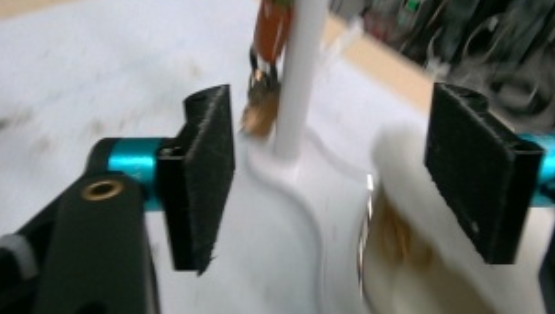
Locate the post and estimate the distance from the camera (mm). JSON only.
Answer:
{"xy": [305, 37], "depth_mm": 216}

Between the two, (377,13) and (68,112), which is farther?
(377,13)

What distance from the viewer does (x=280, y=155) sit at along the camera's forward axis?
0.948 ft

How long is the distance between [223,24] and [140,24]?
0.084m

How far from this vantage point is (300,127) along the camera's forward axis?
268mm

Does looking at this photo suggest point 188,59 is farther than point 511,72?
No

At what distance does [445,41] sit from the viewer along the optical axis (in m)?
1.459

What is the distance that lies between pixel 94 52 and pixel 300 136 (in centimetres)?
23.1

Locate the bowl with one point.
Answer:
(425, 285)

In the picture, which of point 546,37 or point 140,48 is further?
point 546,37

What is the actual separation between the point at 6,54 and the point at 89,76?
83 millimetres

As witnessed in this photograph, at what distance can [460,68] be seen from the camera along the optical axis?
148.6 centimetres

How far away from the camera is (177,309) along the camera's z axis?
0.236 metres

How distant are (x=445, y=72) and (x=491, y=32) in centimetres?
24.5

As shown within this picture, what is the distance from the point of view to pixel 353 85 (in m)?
0.372

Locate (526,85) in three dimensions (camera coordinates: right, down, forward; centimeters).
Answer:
(94.8, -27.2, 145.2)

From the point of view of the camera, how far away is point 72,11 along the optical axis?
41.9 centimetres

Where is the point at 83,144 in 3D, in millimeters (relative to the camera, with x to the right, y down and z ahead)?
(-145, -10, 308)

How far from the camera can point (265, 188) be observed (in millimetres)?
292
